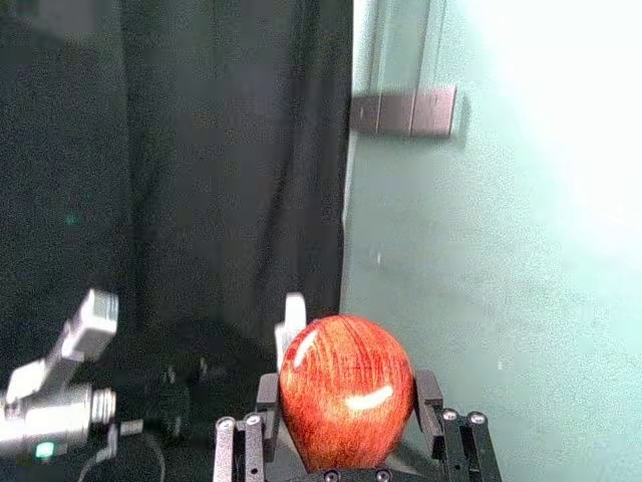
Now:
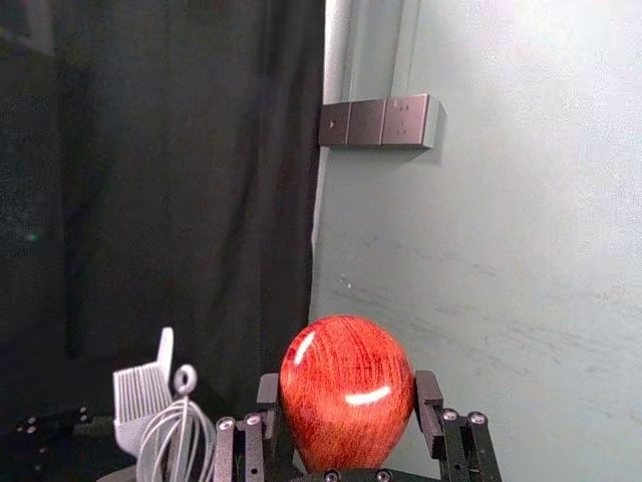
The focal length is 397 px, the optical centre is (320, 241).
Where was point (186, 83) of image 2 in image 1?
[231, 78]
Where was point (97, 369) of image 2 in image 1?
[161, 338]
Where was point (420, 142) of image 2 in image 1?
[448, 130]
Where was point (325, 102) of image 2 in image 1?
[354, 92]
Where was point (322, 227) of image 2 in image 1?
[351, 206]
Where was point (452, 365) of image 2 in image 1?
[475, 324]
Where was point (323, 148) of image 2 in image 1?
[352, 131]
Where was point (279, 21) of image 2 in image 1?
[312, 15]
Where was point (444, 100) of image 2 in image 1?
[469, 92]
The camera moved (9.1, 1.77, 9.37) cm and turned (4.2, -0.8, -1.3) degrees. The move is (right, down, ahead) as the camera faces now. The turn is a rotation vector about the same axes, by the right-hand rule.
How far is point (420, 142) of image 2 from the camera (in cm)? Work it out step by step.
In image 1: (448, 130)
Lens distortion: small
Corrected for the turn = (448, 130) rotated by (-4.2, 0.8, 1.3) degrees = (454, 163)
Shift in x = 454 - 420 = 34 px
Pixels from centre = 454 - 320 = 134 px
Depth = (focal length · move right - pixels from centre · move ahead) / shift = (397 · 9.1 - 134 · 9.37) / 34 = (3612.7 - 1255.58) / 34 = 2357.12 / 34 = 69.3 cm
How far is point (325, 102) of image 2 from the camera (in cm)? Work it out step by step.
In image 1: (354, 92)
Lens distortion: small
Corrected for the turn = (354, 92) rotated by (-4.2, 0.8, 1.3) degrees = (362, 125)
Shift in x = 362 - 325 = 37 px
Pixels from centre = 362 - 320 = 42 px
Depth = (focal length · move right - pixels from centre · move ahead) / shift = (397 · 9.1 - 42 · 9.37) / 37 = (3612.7 - 393.54) / 37 = 3219.16 / 37 = 87.0 cm
